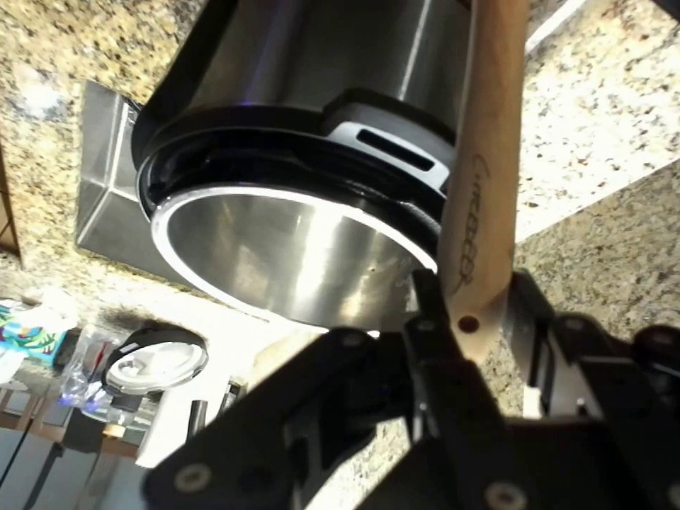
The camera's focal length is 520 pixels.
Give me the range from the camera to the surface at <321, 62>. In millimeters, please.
290
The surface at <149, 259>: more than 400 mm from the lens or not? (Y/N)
Y
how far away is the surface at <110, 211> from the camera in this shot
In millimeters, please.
1049
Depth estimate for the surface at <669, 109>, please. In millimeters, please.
415
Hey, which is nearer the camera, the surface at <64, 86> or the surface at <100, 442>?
surface at <64, 86>
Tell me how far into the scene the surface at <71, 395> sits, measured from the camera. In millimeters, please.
1338
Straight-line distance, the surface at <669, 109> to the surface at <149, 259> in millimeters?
916
